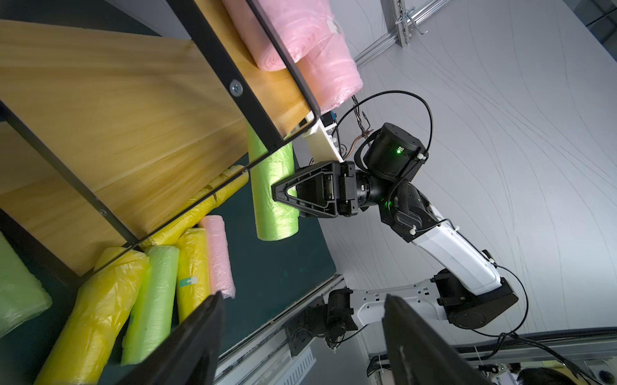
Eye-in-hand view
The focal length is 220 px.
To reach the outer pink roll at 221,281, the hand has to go left.
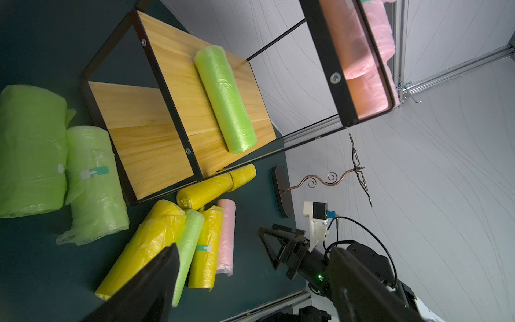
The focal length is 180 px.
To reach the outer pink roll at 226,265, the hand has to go left.
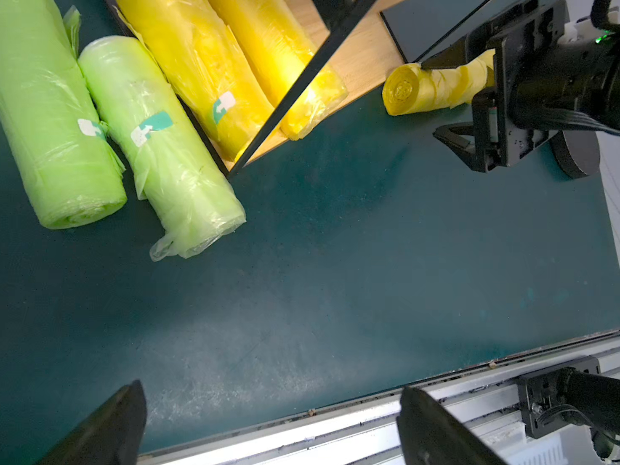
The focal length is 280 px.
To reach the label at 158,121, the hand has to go left.
